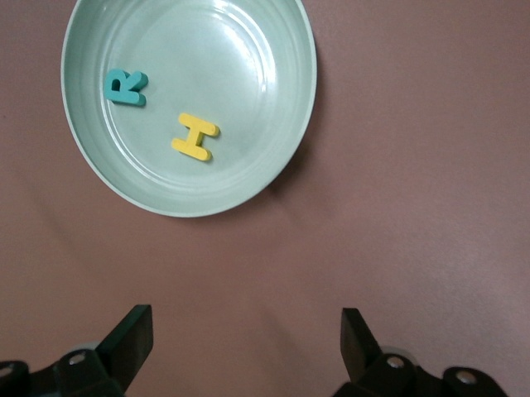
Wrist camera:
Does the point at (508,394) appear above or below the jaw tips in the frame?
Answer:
Below.
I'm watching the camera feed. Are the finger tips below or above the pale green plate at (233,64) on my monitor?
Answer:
Below.
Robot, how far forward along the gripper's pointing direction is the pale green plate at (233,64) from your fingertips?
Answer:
9.2 centimeters.
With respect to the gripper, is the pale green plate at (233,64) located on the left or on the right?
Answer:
Left.
